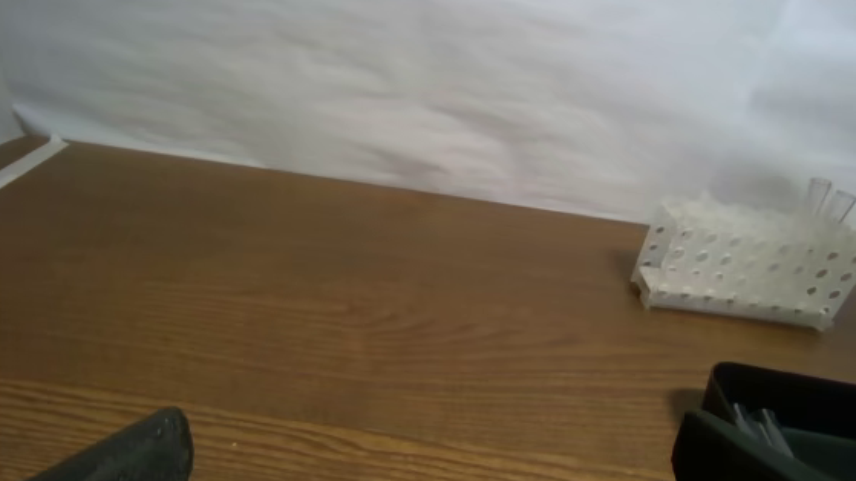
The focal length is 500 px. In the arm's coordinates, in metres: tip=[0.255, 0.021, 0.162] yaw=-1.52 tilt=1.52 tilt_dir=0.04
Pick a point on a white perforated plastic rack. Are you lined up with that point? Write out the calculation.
White perforated plastic rack: at (737, 261)
Going straight down, the gripper lands: below the image
Offset right in the image ≈ 0.280 m
Offset up in the image ≈ 0.321 m
Image right, in the arm's axes = (cos(yaw), sin(yaw)) = (cos(-1.52), sin(-1.52)) = (0.051, -0.999)
Image up, in the arm's axes = (-sin(yaw), cos(yaw)) = (0.999, 0.051)
Move = offset right × image right + offset up × image up = 0.280 × (0.051, -0.999) + 0.321 × (0.999, 0.051) = (0.335, -0.263) m
New position = tip + move = (0.255, 0.021) + (0.335, -0.263) = (0.590, -0.242) m
Distance to move = √(0.335² + (-0.263)²) = 0.426 m
Lined up (within 0.02 m)? 0.426 ≥ 0.02, so no
